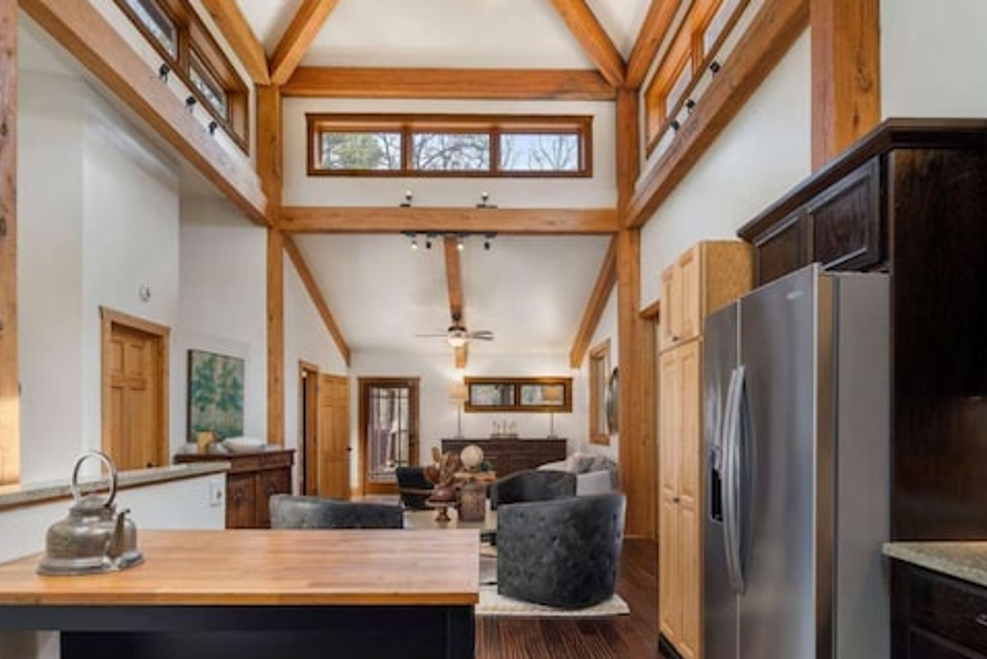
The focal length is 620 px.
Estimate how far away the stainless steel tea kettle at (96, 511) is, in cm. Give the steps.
Opposite edges: (89, 450), (89, 574)
Real size ≈ 29.8 cm
Apparent size = 574 − 450 = 124 px
Distance from the camera = focal length × real size ÷ apparent size = 620 × 29.8 ÷ 124 = 149.0 cm
